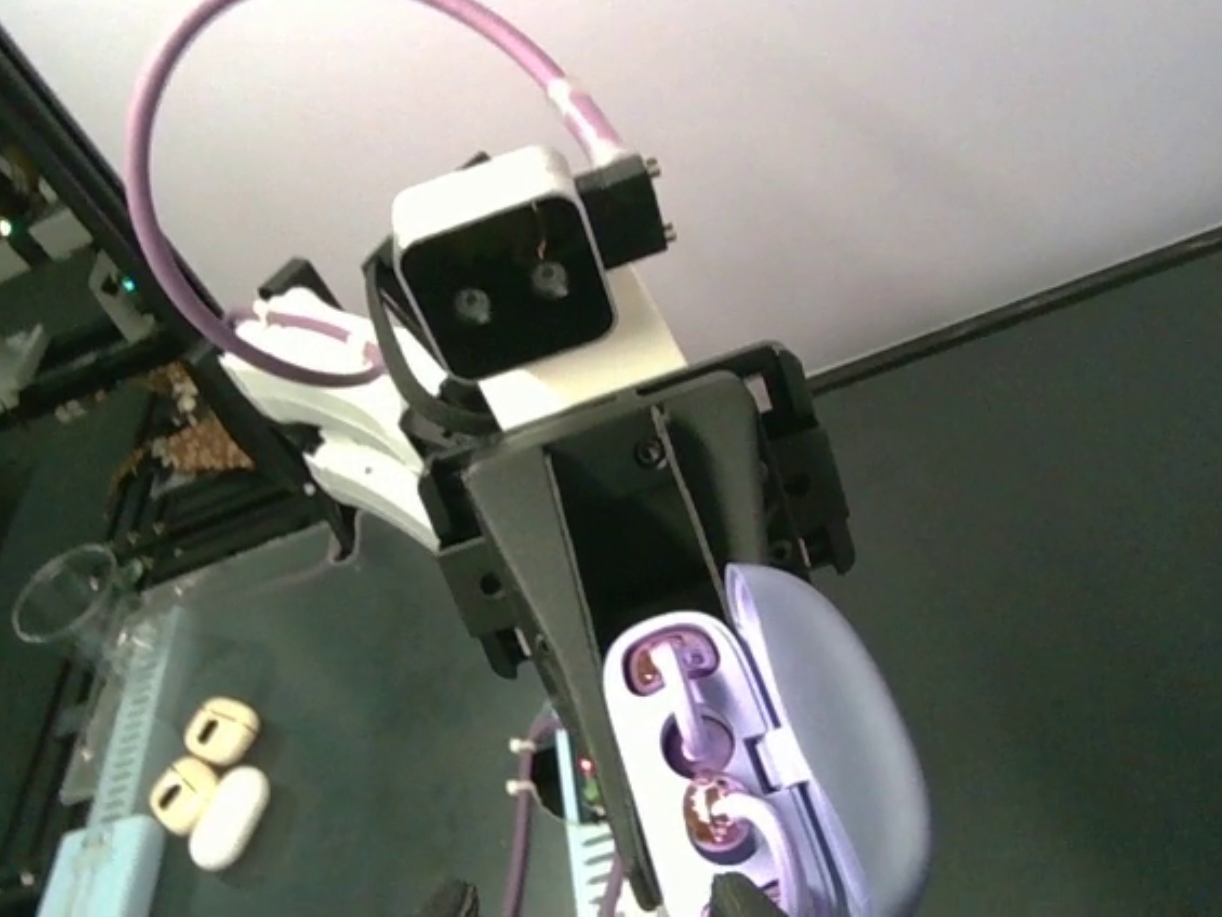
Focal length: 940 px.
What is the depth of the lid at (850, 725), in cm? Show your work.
Actual span ~ 1.7 cm
Opposite edges: (801, 747), (894, 706)
Apparent span = sqrt((894 - 801)**2 + (747 - 706)**2) = 102 px
Depth = focal length * actual span / apparent span = 940 * 1.7 / 102 = 15.7 cm
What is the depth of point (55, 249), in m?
0.758
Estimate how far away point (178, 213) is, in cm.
66.2
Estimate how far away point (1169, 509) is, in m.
0.572
